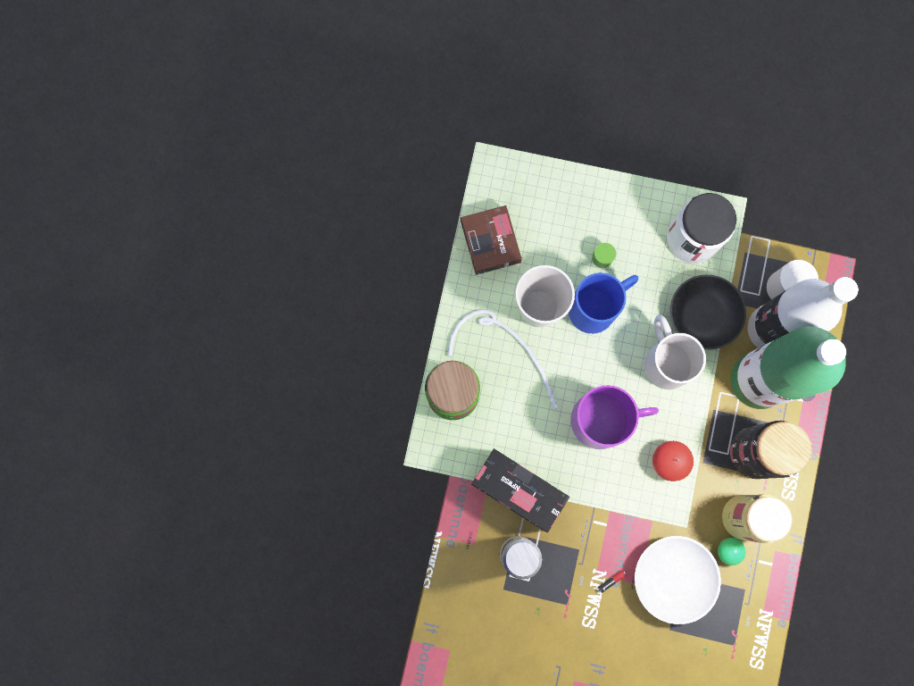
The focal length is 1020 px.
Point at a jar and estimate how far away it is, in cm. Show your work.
Pixel: (757, 518)
Edge pixels: (757, 495), (757, 541)
Size in the image = 541 - 495 = 46 px
Physical size ≈ 6.2 cm
Depth = focal length · physical size / size in the image = 1020 · 6.2 / 46 = 137.5 cm
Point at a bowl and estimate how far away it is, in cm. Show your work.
Pixel: (709, 311)
Edge pixels: (675, 290), (741, 330)
Size in the image = √((741 - 675)² + (330 - 290)²) = 77 px
Physical size ≈ 11.4 cm
Depth = focal length · physical size / size in the image = 1020 · 11.4 / 77 = 151.0 cm
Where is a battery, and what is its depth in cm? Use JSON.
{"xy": [611, 581], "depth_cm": 148.9}
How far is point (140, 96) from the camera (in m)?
2.315
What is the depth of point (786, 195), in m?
2.272
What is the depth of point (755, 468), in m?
1.422
